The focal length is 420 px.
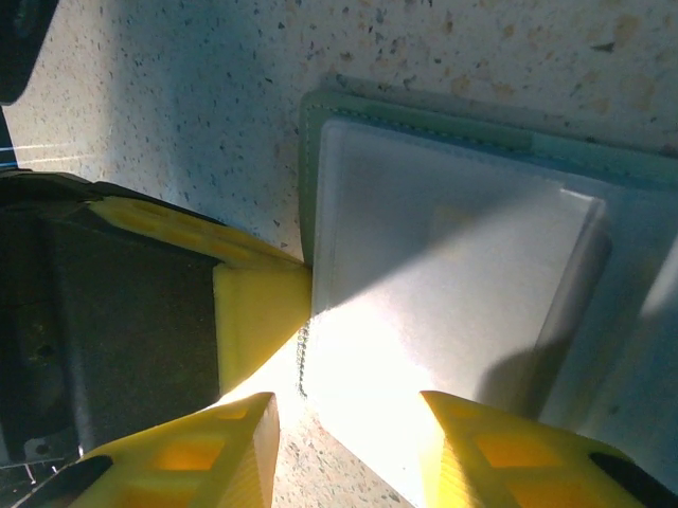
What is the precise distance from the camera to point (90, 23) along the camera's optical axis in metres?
0.201

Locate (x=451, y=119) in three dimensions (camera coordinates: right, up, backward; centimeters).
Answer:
(2.3, 2.9, -8.5)

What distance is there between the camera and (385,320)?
100 mm

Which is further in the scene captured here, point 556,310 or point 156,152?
point 156,152

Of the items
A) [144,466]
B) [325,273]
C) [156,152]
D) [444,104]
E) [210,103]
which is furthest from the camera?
[156,152]

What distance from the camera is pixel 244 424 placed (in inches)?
2.89

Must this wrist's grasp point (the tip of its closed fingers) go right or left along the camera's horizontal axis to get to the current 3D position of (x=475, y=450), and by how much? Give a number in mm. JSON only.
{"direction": "right", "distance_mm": 20}

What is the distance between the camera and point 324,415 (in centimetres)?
13.6

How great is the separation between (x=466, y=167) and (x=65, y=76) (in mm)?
277

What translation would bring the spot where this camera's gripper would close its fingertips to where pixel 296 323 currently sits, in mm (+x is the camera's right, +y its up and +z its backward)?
(-14, 16, -26)

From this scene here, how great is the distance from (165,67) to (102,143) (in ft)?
0.338

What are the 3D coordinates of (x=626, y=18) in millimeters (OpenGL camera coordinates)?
(43, 36, -61)

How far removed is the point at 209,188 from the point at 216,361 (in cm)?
8.7

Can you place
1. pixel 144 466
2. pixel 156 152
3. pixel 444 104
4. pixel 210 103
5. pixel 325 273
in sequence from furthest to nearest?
pixel 156 152 > pixel 210 103 > pixel 325 273 > pixel 444 104 > pixel 144 466

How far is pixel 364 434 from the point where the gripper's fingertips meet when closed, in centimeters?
3.4

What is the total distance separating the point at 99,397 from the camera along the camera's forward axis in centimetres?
9.2

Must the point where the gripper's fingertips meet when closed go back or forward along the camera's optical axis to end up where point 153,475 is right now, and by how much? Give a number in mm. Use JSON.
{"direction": "back", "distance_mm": 34}

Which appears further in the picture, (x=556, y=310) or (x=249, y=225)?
(x=249, y=225)

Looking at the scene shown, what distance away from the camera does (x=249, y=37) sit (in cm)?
12.2

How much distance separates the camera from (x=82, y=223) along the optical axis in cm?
8.3

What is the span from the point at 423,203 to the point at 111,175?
22.1 centimetres

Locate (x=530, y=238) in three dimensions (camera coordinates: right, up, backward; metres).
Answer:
(0.032, 0.003, -0.070)

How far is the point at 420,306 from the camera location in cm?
9.1

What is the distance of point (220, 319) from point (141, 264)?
2.1 centimetres

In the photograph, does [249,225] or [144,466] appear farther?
[249,225]

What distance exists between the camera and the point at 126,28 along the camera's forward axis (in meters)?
0.176
